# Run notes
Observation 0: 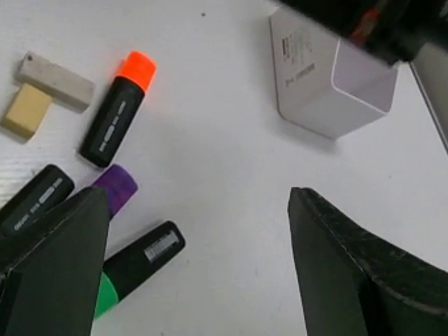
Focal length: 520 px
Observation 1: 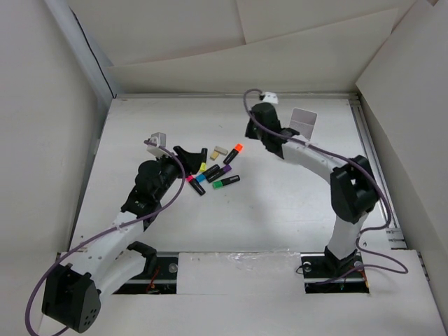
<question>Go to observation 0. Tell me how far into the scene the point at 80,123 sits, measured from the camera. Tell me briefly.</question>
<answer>Estimated at 14.8in.</answer>
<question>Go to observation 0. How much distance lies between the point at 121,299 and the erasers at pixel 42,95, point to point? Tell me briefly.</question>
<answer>Roughly 5.8in in a straight line.</answer>
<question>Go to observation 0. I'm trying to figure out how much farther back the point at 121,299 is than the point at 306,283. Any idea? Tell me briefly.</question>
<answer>by 8.5in</answer>
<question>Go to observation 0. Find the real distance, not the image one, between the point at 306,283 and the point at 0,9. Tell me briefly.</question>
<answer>About 13.2in apart.</answer>
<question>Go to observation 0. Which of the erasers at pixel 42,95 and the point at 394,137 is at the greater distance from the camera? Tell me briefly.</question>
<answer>the point at 394,137</answer>
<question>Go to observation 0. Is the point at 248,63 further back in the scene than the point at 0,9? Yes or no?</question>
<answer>yes</answer>
